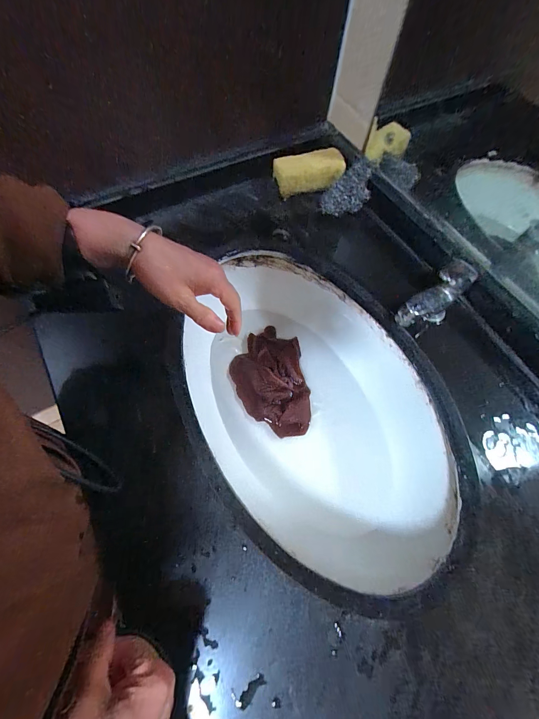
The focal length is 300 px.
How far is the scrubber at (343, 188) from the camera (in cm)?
52.2
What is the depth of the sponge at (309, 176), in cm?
56.1
